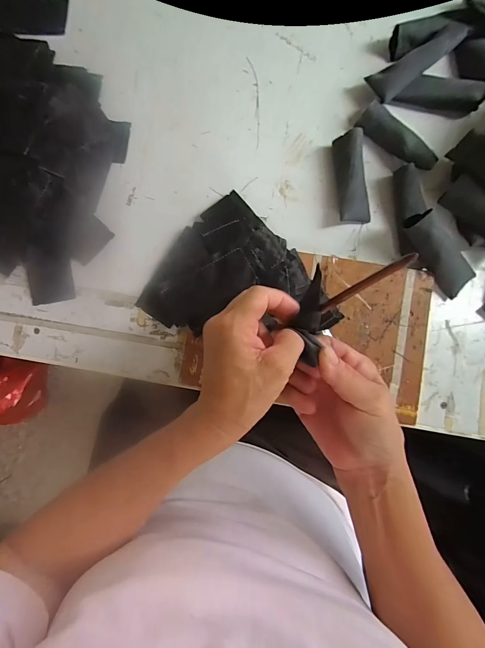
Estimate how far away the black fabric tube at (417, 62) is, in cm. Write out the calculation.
Edge pixels: (374, 93), (465, 24)
True size ≈ 13.3 cm
Apparent size = √((465 - 374)² + (93 - 24)²) = 114 px
Focal length ≈ 310 px
Distance = focal length · true size / apparent size = 310 · 13.3 / 114 = 36.2 cm
